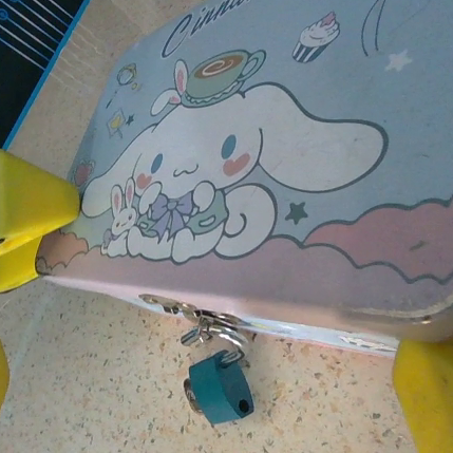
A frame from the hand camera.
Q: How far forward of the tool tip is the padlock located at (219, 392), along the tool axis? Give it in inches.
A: 1.5
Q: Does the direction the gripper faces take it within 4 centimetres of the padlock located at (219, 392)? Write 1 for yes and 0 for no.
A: 0
